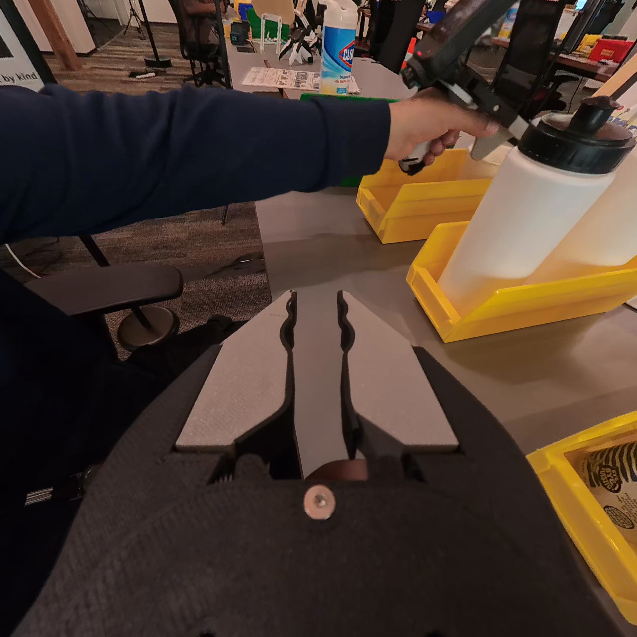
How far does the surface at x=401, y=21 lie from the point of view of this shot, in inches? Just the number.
70.4

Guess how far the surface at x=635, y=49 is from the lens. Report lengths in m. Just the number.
0.640

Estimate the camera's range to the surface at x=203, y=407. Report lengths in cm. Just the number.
7.2

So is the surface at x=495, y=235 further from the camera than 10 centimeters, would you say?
Yep.

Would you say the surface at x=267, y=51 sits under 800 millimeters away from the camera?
Nope.

